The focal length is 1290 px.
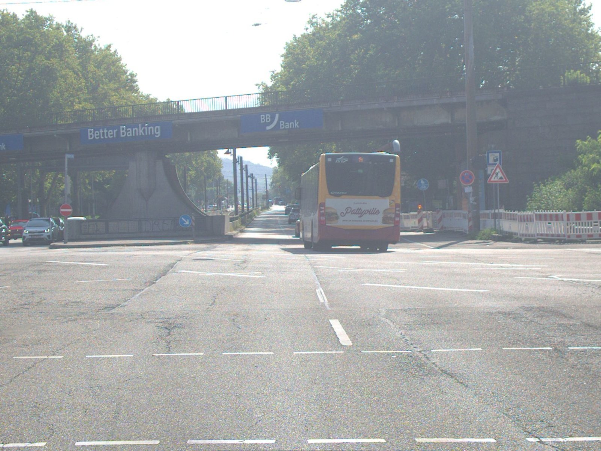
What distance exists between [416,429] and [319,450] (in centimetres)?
106

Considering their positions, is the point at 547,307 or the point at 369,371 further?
the point at 547,307

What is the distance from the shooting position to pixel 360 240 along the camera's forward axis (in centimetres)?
3921

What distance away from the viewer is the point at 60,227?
6888 centimetres

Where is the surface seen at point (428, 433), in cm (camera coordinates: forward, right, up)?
(855, 85, -137)

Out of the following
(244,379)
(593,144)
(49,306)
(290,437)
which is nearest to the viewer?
(290,437)

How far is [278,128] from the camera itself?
64.9 m

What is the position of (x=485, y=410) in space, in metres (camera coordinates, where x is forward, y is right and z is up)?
(9.50, 1.37, -1.36)

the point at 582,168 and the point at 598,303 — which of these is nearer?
the point at 598,303

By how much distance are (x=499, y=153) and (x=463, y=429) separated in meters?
44.3

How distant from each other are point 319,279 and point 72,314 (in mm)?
7705

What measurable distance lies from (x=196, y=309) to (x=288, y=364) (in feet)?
22.1

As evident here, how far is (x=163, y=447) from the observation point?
26.5 ft

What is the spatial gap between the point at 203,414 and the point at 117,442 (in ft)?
4.06

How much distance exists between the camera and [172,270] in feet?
92.5

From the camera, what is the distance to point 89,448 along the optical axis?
8.02m

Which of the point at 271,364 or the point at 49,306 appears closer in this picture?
the point at 271,364

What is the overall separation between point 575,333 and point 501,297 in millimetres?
5105

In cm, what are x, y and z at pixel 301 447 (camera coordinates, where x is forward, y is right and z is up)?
(814, 1, -139)

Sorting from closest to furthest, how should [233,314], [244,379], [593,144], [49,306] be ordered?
[244,379] → [233,314] → [49,306] → [593,144]

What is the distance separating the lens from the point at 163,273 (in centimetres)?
2702

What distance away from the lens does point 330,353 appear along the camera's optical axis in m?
13.2

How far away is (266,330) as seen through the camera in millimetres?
15790
